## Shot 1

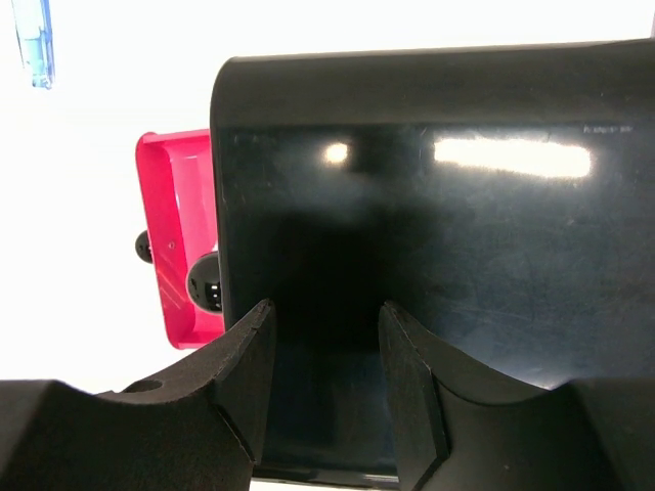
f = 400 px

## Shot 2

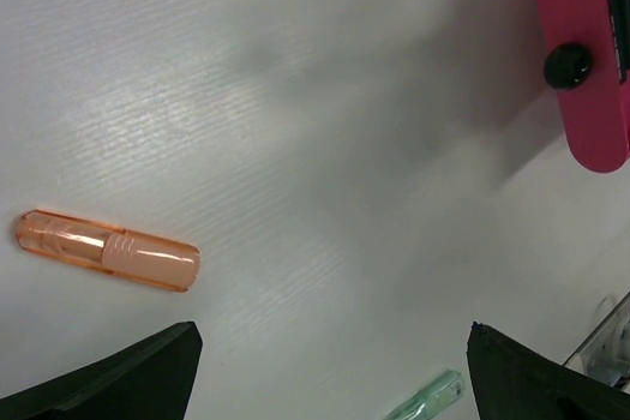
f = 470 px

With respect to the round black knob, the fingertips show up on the left side of the frame.
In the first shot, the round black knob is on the left.
